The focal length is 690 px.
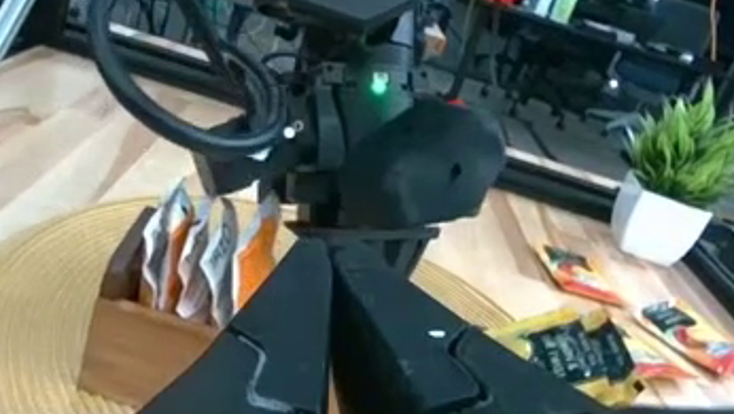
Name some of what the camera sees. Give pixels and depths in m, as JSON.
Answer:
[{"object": "box", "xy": [198, 253], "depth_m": 0.292}]

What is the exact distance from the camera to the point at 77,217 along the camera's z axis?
43.4cm

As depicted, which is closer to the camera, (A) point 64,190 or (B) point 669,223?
(A) point 64,190

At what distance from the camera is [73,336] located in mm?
338

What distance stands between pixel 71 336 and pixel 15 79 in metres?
0.371

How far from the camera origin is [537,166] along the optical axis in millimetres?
825

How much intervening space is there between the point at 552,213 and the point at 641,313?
7.14 inches

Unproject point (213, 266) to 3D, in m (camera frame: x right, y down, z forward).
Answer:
(-0.066, 0.025, 0.288)

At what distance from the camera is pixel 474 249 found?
609mm

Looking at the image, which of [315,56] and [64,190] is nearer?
[315,56]

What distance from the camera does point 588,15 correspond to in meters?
4.204

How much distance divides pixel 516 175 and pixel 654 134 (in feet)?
0.499

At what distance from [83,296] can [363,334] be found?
1.080 feet

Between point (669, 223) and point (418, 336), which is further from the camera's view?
point (669, 223)

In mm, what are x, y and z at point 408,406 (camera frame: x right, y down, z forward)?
(4, 19, 67)

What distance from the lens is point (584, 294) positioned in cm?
59.6

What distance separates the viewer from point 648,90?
431.6 centimetres

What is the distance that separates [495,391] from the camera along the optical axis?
6.4cm
